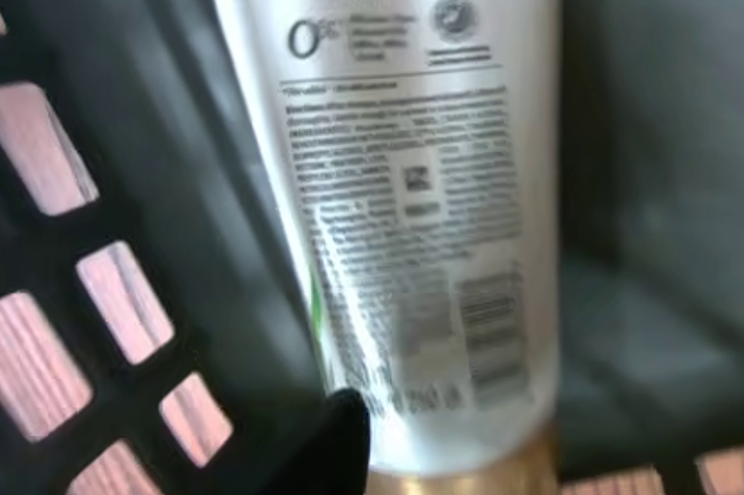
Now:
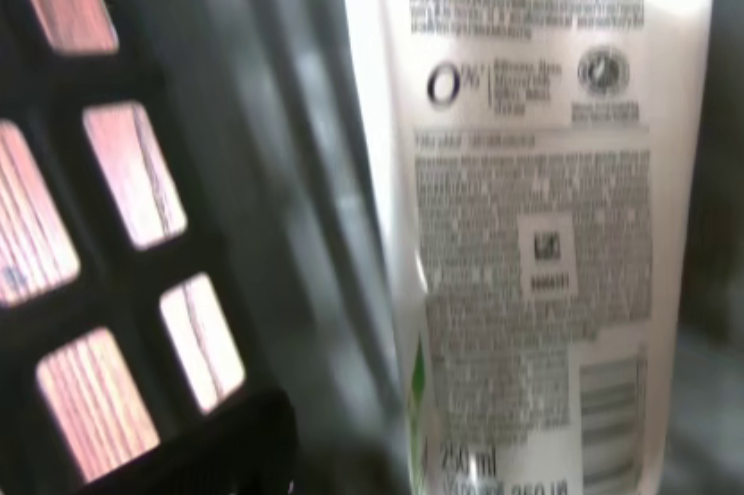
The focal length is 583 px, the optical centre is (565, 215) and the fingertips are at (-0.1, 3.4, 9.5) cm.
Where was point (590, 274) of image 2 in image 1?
[459, 201]
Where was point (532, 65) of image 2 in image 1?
[386, 16]
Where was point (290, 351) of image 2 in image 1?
[220, 309]
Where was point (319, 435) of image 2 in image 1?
[256, 383]
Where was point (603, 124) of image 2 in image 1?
[459, 65]
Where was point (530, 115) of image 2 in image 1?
[389, 61]
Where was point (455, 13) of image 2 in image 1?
out of view
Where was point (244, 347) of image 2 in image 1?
[170, 306]
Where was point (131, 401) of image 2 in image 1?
[60, 359]
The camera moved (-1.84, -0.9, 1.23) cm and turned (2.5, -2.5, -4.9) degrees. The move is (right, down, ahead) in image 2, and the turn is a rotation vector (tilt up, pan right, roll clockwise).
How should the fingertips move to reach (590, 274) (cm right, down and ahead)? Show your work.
Match in image 1: (459, 201)
Lens distortion: small
Corrected for the turn = (459, 201) rotated by (-2.5, 2.5, 4.9) degrees = (486, 219)
Shift in x = 486 − 590 = -104 px
Pixels from centre = 486 − 565 = -79 px
Depth = (focal length × move right − pixels from centre × move ahead) / shift = (583 × (-1.84) − (-79) × 1.23) / (-104) = (-1072.72 − (-97.17)) / (-104) = -975.55 / (-104) = 9.4 cm
Right of the camera = (x − centre x) × depth / focal length = (590 − 565) × 9.4 / 583 = 0.4 cm
Down from the camera = (y − centre y) × depth / focal length = (274 − 215) × 9.4 / 583 = 1.0 cm
From the fingertips = (right, down, depth) − fingertips = (0.4, 1.0, 9.4) − (-0.1, 3.4, 9.5) = (0.5, -2.4, -0.1) cm
Between the fingers? no
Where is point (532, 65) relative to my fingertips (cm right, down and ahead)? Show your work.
Match in image 1: (386, 16)
Lens distortion: small
Corrected for the turn = (386, 16) rotated by (-2.5, 2.5, 4.9) degrees = (432, 33)
Shift in x = 432 − 532 = -100 px
Pixels from centre = 432 − 565 = -133 px
Depth = (focal length × move right − pixels from centre × move ahead) / shift = (583 × (-1.84) − (-133) × 1.23) / (-100) = (-1072.72 − (-163.59)) / (-100) = -909.13 / (-100) = 9.1 cm
Right of the camera = (x − centre x) × depth / focal length = (532 − 565) × 9.1 / 583 = -0.5 cm
Down from the camera = (y − centre y) × depth / focal length = (65 − 215) × 9.1 / 583 = -2.3 cm
From the fingertips = (right, down, depth) − fingertips = (-0.5, -2.3, 9.1) − (-0.1, 3.4, 9.5) = (-0.4, -5.7, -0.4) cm
Between the fingers? no
